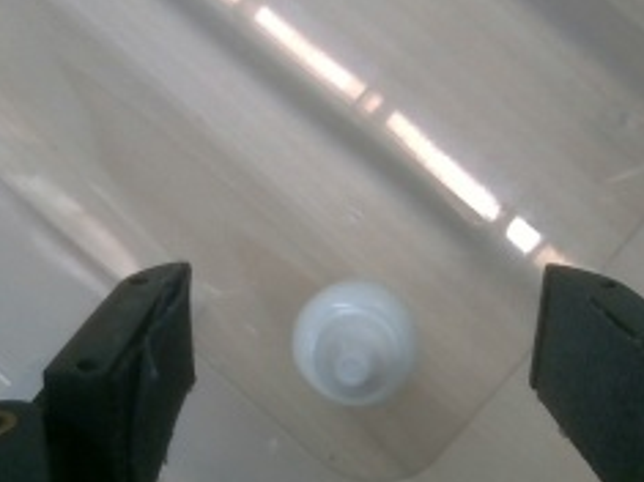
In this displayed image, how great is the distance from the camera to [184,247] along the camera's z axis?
20.0 centimetres

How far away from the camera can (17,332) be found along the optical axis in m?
0.202

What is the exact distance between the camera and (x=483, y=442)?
0.193 metres

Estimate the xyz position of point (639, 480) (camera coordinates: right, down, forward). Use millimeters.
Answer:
(41, 31, 75)

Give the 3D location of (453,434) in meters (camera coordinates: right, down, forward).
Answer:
(0.043, 0.063, 0.194)

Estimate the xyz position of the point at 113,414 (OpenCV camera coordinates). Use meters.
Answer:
(-0.024, 0.020, 0.068)

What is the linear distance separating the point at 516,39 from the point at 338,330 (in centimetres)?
11.2

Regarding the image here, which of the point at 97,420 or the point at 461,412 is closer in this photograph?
the point at 97,420

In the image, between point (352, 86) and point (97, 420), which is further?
point (352, 86)

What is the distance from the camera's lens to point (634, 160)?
196 mm

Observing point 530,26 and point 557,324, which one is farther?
point 530,26

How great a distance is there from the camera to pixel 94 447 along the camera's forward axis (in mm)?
69

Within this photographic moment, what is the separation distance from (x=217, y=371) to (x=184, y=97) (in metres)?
0.093

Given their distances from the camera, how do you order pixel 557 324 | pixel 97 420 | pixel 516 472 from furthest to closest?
pixel 516 472 > pixel 557 324 > pixel 97 420

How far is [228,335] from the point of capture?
198 millimetres

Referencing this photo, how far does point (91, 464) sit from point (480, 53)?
0.176m

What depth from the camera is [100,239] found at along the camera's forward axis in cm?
20.2

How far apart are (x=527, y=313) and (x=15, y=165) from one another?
7.11 inches

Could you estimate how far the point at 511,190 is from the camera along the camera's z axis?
19.7 cm

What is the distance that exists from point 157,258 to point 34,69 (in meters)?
0.079

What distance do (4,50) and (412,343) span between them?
17.3 centimetres

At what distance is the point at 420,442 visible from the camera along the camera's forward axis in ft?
0.636

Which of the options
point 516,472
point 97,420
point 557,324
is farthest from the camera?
point 516,472
